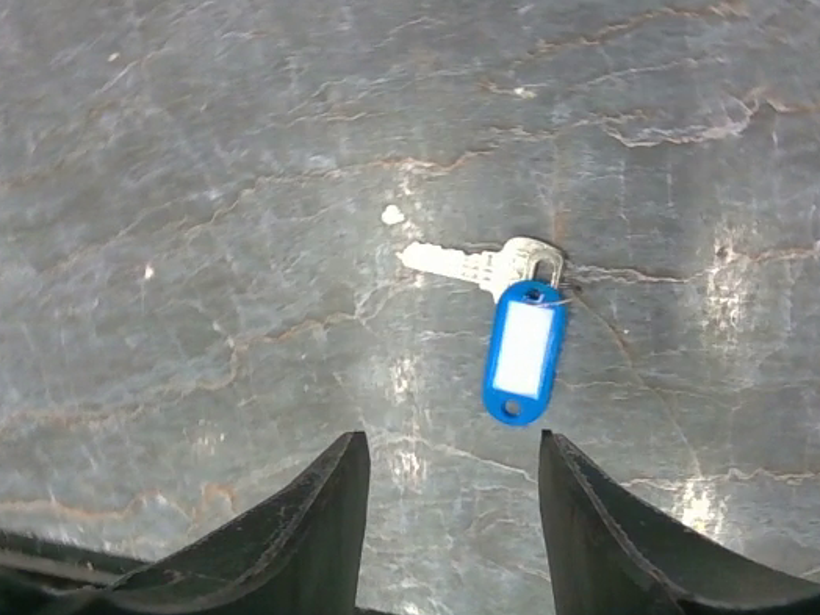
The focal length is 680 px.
how wide the blue tag at (526, 321) is? Use cm. Spell it out.
=> two centimetres
What's the range from the camera to the blue tag at (526, 321)? Use cm. Spell it out.
=> twenty-one centimetres
Report the longest visible dimension of the blue tag at (526, 321). Use cm. Spell it out.
=> five centimetres
